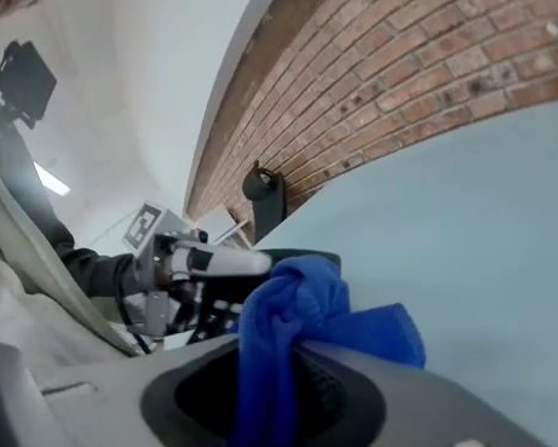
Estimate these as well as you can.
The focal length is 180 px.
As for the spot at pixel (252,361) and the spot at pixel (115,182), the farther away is the spot at pixel (115,182).
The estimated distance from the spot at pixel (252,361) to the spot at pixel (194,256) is 0.12 m.
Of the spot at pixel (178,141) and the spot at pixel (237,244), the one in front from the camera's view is the spot at pixel (178,141).
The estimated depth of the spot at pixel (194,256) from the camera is 0.16 m.
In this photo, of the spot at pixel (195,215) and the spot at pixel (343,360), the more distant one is the spot at pixel (195,215).
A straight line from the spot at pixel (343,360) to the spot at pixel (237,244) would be 1.71 m long.
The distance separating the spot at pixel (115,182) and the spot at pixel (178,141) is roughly 2.94 m.
